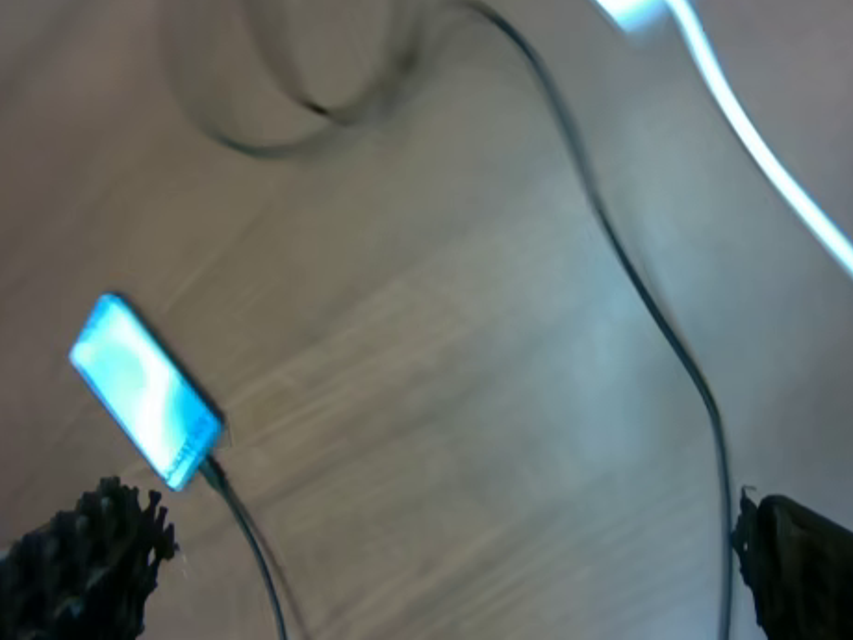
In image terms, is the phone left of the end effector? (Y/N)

Y.

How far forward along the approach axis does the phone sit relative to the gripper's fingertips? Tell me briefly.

The phone: 310 mm.

